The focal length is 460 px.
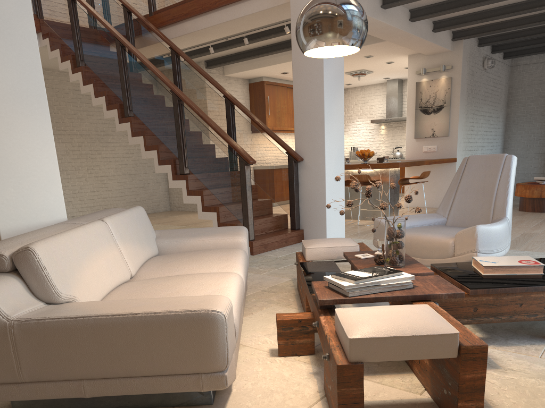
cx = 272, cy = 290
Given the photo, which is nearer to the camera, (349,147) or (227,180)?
(227,180)

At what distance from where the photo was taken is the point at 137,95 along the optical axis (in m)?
5.98

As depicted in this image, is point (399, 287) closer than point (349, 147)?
Yes

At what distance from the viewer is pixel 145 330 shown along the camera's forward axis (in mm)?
1697

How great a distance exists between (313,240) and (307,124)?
2.54 meters

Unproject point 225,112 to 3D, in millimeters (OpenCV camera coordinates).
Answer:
(-638, -2407, 6283)

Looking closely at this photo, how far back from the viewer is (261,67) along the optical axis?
30.1 feet

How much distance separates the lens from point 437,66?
8410mm

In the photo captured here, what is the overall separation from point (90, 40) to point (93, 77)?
49cm

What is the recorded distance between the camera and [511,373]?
2.21 m

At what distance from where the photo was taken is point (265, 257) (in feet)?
17.0

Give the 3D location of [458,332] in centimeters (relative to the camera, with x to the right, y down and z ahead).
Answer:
(67, 15, 167)

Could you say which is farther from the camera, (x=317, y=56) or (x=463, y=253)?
(x=463, y=253)

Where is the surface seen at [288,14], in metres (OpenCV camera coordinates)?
(0.20, -3.60, 6.03)

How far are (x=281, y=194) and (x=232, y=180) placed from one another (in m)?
0.92

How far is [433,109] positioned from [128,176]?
20.9 ft

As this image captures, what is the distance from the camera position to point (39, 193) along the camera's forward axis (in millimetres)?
3036

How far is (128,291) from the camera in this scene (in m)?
2.41

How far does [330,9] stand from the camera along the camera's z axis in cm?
191

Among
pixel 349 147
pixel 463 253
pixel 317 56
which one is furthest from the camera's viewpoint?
pixel 349 147

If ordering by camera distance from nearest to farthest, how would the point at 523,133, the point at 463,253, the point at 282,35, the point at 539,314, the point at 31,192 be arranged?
the point at 539,314 → the point at 31,192 → the point at 463,253 → the point at 282,35 → the point at 523,133

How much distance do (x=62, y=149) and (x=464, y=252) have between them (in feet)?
26.8

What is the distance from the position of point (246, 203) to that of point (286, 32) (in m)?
2.98
